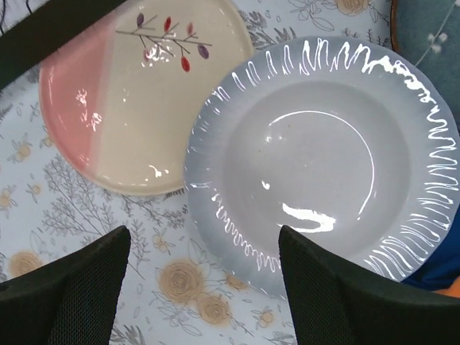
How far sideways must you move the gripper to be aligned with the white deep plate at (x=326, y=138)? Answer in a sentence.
The left-right offset of the white deep plate at (x=326, y=138) with respect to the end effector is 10.8 cm right.
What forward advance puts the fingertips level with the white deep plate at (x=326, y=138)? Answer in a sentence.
Depth-wise, along the approach, the white deep plate at (x=326, y=138) lies in front of the fingers by 13.3 cm.
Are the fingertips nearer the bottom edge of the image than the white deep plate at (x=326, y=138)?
Yes.
